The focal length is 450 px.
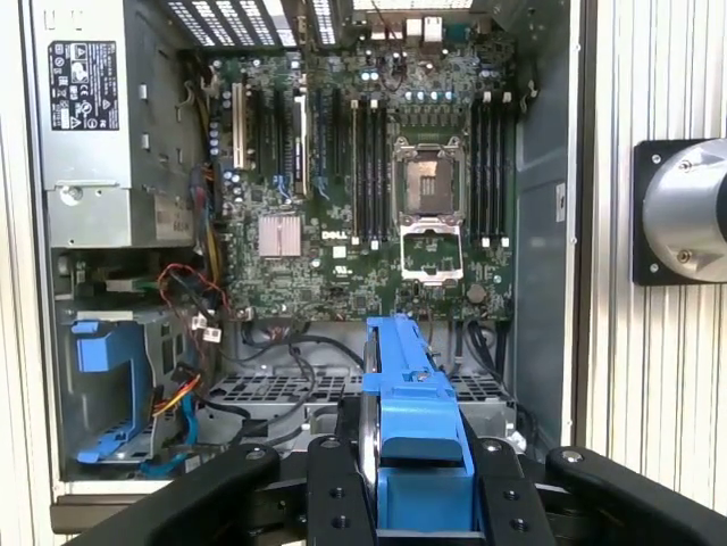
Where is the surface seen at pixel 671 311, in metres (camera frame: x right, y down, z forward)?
(0.352, 0.041, 0.506)

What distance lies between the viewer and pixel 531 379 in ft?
1.417

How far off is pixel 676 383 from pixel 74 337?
2.035 feet

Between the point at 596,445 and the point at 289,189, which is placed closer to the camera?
the point at 289,189

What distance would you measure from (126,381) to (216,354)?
0.088 metres

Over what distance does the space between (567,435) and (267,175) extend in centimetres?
37.1

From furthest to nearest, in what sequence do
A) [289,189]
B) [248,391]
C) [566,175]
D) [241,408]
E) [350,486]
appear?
1. [289,189]
2. [248,391]
3. [241,408]
4. [566,175]
5. [350,486]

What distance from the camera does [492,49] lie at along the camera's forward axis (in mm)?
460

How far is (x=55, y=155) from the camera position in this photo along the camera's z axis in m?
0.328

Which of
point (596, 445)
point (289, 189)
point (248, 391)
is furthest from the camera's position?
point (596, 445)

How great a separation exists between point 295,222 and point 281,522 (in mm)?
393

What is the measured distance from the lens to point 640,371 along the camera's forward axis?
0.509 m

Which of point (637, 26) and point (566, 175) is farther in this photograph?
point (637, 26)

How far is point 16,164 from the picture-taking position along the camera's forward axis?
32.7cm

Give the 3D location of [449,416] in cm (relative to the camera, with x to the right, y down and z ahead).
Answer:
(1.8, 3.1, 9.7)

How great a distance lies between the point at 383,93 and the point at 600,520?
1.446 ft

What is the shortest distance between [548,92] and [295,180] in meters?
0.235

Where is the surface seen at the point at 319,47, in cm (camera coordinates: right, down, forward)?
(-4.7, -23.5, 45.6)

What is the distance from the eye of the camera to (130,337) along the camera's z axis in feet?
1.240

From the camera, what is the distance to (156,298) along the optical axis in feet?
1.339

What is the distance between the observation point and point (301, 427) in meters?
0.405

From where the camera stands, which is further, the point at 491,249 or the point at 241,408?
the point at 491,249

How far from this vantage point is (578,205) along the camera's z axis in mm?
328
